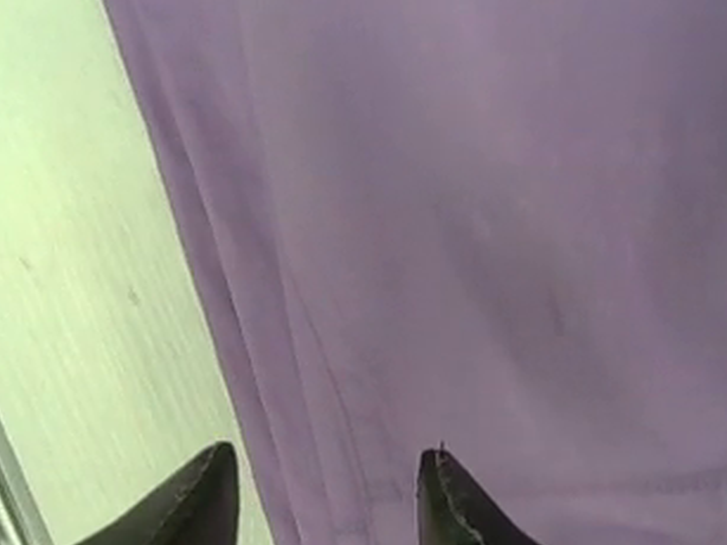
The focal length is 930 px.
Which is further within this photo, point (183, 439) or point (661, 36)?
point (183, 439)

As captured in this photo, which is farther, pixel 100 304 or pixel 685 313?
pixel 100 304

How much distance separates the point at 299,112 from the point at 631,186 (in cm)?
7.9

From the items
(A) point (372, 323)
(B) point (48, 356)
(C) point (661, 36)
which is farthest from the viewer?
(B) point (48, 356)

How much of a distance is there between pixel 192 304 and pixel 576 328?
0.340 ft

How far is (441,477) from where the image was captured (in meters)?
0.125

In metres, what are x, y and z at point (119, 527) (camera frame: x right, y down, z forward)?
(-0.028, 0.029, 0.105)

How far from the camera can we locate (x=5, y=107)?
262 millimetres

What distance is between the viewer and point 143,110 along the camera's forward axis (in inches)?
9.60

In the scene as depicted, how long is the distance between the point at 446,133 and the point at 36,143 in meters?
0.119

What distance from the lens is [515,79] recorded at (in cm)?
20.4

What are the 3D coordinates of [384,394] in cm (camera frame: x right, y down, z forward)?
(0.5, 3.1, 23.4)

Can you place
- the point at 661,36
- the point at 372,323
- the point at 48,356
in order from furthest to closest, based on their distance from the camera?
the point at 48,356
the point at 372,323
the point at 661,36

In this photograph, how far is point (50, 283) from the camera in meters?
0.272

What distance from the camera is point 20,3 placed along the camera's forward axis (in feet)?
0.828

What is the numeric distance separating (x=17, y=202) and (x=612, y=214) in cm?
16.7

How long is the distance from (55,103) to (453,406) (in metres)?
0.134

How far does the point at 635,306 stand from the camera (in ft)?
0.669

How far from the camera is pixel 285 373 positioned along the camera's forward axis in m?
0.244

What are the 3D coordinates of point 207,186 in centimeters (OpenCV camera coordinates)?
(-4.0, -2.2, 24.1)

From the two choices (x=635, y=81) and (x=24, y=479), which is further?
(x=24, y=479)

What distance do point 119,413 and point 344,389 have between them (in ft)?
0.250

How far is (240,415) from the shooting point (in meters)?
0.253
